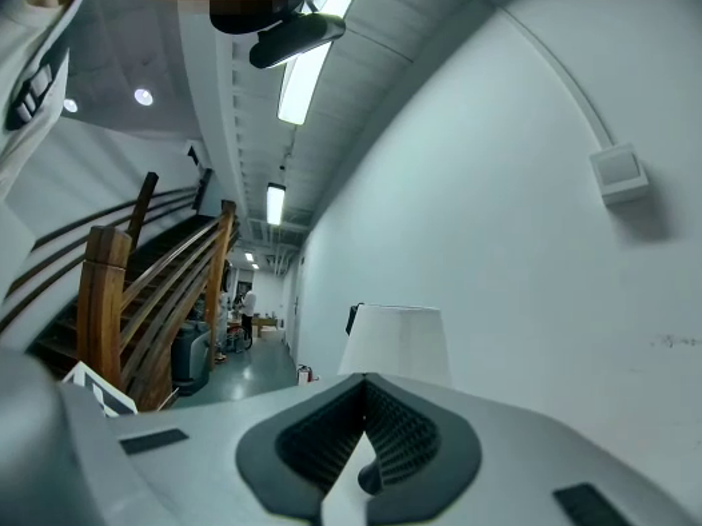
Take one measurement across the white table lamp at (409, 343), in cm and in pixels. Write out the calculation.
Actual size ≈ 15.2 cm
Edge pixels: (348, 337), (447, 348)
Size in pixels = √((447 − 348)² + (348 − 337)²) = 100 px
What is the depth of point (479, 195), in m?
0.47
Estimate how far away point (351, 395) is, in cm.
9.2
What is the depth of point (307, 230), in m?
3.35
